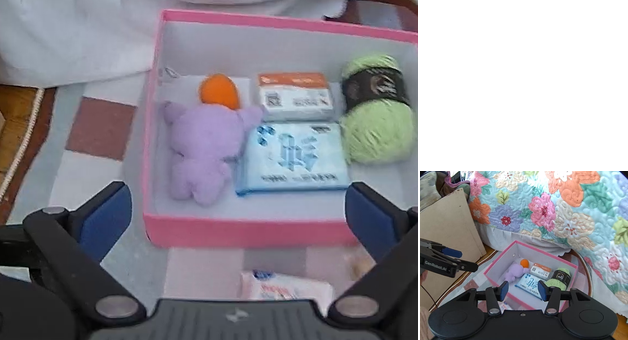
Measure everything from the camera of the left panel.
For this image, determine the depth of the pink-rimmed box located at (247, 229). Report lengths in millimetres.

Somewhere near 321 millimetres.

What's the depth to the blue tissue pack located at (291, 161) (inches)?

16.4 inches.

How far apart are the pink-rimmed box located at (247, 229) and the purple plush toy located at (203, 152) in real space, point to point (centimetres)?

10.2 centimetres

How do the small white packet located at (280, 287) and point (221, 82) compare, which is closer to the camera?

The small white packet located at (280, 287) is nearer.

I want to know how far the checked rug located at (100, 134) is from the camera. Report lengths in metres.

Its depth is about 0.431 metres.

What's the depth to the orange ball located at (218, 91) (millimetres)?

I'd estimate 420 millimetres.

